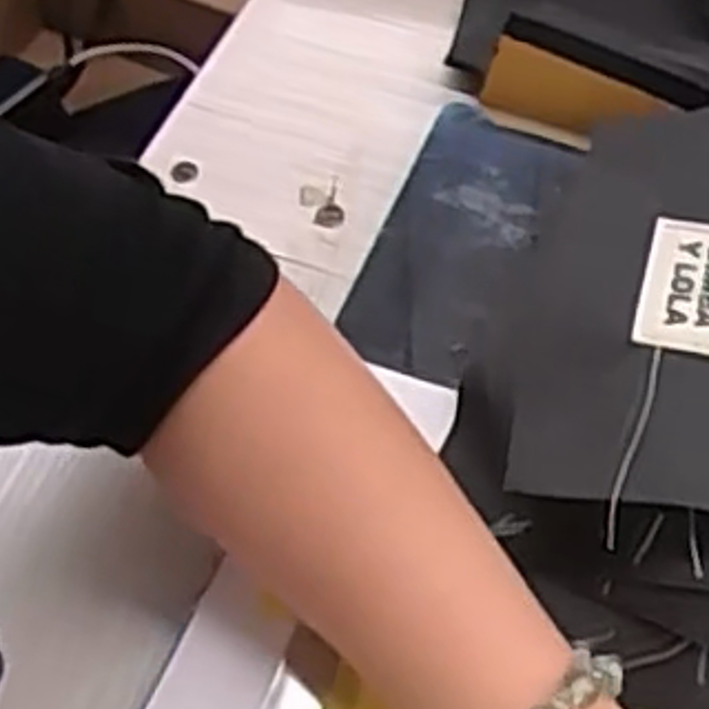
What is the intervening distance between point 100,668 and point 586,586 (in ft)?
0.537

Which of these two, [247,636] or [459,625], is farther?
[247,636]

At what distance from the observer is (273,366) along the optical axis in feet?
1.319

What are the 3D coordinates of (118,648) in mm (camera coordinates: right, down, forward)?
(-79, 97, 455)

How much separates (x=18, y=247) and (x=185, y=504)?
0.364 ft

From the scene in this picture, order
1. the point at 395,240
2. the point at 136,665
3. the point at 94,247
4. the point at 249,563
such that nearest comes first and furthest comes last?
1. the point at 94,247
2. the point at 249,563
3. the point at 136,665
4. the point at 395,240

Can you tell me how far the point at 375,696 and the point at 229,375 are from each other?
0.108 meters

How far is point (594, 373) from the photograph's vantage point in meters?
0.412

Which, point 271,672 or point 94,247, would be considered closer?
point 94,247

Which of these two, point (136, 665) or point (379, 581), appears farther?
point (136, 665)

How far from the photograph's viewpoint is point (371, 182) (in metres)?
0.554

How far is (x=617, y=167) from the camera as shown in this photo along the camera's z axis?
46.0cm

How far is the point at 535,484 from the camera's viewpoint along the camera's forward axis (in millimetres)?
411

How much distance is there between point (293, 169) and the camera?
0.560m

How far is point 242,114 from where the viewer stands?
0.583 m

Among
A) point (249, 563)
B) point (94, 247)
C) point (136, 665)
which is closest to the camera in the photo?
point (94, 247)

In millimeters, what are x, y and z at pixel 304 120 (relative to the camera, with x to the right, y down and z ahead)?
(-23, -105, 580)

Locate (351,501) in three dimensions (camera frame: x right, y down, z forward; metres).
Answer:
(-0.001, 0.043, 0.391)

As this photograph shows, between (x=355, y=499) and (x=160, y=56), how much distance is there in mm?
569

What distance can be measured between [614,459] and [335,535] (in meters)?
0.087

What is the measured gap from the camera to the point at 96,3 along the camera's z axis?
34.82 inches

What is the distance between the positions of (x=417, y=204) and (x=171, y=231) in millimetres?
142

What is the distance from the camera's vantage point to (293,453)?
39.4cm
